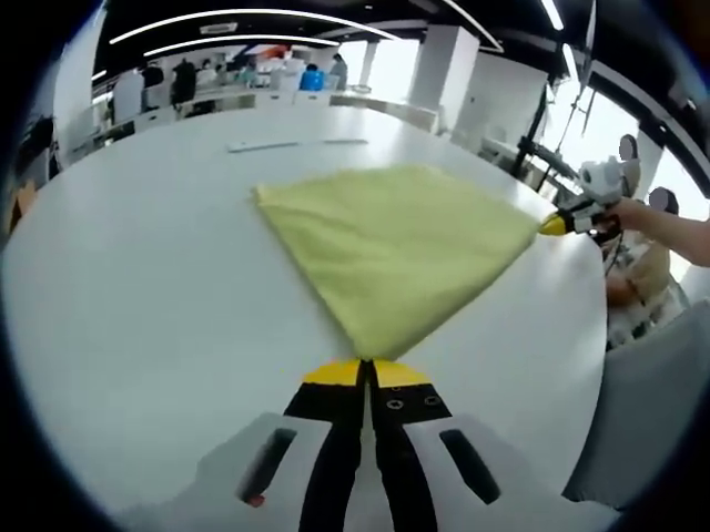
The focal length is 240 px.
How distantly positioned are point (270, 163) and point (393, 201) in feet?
0.620

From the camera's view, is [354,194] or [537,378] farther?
[354,194]

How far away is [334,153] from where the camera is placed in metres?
0.371

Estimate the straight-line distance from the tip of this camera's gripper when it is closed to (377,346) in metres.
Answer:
0.012

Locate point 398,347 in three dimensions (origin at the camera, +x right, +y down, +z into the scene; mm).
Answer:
(20, 51, 133)

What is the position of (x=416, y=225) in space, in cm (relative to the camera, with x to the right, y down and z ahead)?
(5.3, -3.8, 23.7)

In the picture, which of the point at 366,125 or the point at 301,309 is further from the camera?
the point at 366,125

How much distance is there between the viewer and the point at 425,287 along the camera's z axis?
17.2cm

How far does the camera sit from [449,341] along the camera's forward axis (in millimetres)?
144

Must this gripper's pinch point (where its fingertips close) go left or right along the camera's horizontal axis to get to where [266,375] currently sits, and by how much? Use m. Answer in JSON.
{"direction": "left", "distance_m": 0.051}

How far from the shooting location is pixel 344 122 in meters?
0.605

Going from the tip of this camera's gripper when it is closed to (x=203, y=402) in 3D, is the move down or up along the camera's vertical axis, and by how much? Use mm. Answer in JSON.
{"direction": "down", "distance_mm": 25}

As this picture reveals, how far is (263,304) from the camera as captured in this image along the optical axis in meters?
0.142

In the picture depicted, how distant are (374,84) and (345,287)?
587.3 centimetres

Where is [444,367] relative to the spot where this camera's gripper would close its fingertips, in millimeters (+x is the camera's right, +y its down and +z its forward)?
(52, 15, 6)

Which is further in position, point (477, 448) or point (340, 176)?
point (340, 176)

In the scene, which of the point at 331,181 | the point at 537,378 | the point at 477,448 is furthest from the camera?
the point at 331,181

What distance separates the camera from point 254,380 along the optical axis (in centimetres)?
10.5

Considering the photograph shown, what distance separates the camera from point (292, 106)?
75.6 cm

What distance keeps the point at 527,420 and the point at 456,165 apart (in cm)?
51.6

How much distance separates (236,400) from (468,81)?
4.859m

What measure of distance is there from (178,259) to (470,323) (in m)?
0.237

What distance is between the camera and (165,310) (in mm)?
116

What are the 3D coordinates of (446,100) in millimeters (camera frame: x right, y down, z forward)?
(1388, -2750, 3132)

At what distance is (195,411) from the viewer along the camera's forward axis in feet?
0.264

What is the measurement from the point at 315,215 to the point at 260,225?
0.173ft

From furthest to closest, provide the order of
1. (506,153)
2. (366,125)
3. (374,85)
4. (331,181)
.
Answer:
1. (374,85)
2. (506,153)
3. (366,125)
4. (331,181)
